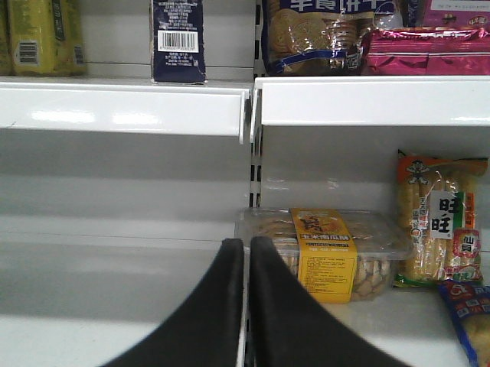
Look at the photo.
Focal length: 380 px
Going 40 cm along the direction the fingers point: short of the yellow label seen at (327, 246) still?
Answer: nope
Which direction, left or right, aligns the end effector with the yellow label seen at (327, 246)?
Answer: right
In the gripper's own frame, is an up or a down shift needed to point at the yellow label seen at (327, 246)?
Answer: down
